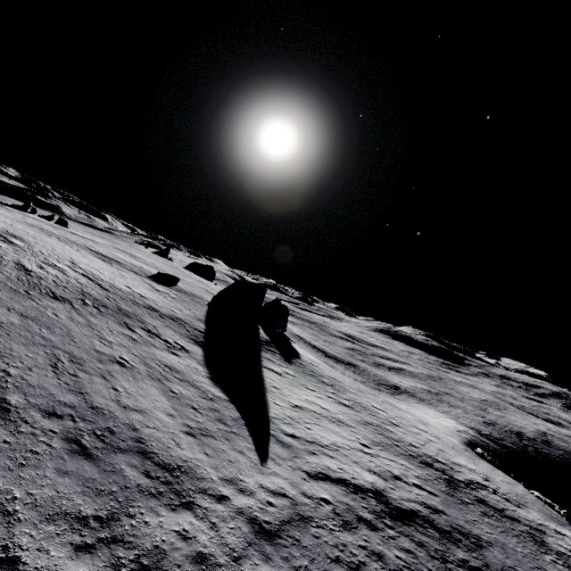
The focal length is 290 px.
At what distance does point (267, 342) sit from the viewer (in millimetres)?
34844

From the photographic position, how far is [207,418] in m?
13.0

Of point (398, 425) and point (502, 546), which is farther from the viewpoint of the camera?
point (398, 425)

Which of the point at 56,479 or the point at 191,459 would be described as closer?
the point at 56,479

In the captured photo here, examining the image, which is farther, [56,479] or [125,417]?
[125,417]

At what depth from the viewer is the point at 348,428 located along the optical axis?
19.4 metres

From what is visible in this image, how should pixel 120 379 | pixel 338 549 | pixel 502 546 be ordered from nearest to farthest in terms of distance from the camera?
pixel 338 549 < pixel 120 379 < pixel 502 546

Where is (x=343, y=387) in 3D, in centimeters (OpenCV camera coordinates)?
(619, 1082, 3023)

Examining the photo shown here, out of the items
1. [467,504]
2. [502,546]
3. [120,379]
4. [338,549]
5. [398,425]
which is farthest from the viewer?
[398,425]

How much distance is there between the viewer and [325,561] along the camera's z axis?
859cm

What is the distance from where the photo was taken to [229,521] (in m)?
8.55

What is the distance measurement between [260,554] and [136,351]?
11370mm

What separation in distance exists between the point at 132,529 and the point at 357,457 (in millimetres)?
12478

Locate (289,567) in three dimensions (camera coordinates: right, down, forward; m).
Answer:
(0.11, 7.85, 7.93)

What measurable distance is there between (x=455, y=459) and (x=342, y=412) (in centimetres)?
1050

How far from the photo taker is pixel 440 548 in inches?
452

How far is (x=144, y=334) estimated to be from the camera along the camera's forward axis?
18.4 meters

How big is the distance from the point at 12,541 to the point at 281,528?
687cm

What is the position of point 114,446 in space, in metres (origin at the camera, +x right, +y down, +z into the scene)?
(-5.39, 5.08, 9.00)

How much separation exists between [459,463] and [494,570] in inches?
486

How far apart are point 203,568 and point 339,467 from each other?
9.00 meters

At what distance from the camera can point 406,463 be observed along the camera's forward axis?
18062mm

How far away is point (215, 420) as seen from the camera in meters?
13.2
